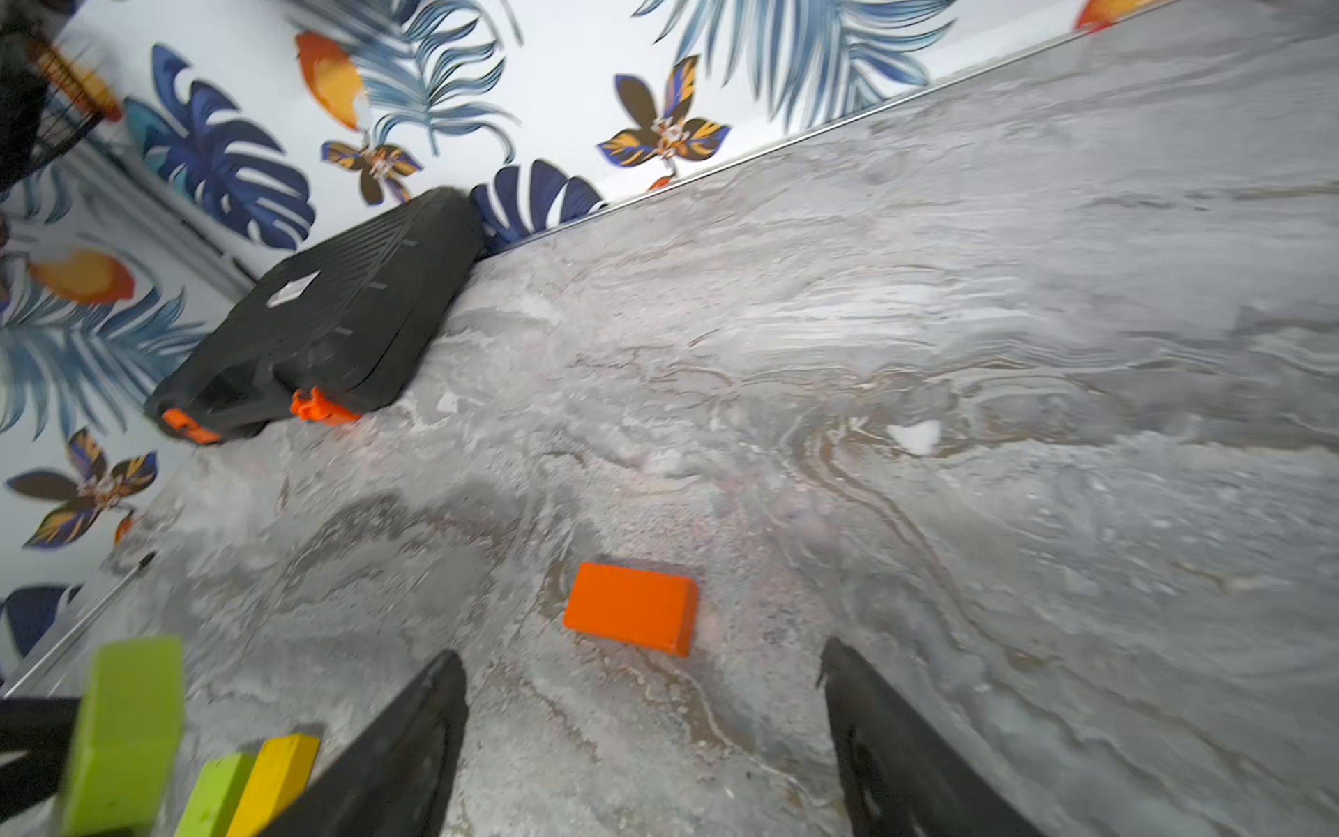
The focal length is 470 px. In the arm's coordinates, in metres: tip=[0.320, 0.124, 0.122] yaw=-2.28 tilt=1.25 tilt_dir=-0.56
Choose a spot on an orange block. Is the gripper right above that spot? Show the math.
Orange block: at (630, 607)
Going straight down, the gripper lands at: (773, 768)
Offset right in the picture: about -0.052 m
Offset up in the picture: about 0.056 m
Picture right, in the arm's axes = (cos(yaw), sin(yaw)) = (cos(-2.28), sin(-2.28)) = (-0.651, -0.759)
Picture up, in the arm's axes = (-sin(yaw), cos(yaw)) = (0.759, -0.651)
Move = offset right * picture right + offset up * picture up = -0.052 * (-0.651, -0.759) + 0.056 * (0.759, -0.651) = (0.076, 0.003) m
Target = tip + move = (0.320, 0.124) + (0.076, 0.003) = (0.396, 0.127) m
Length of the move = sqrt(0.076^2 + 0.003^2) = 0.076 m
Lined up (within 0.02 m)? 0.076 >= 0.02, so no
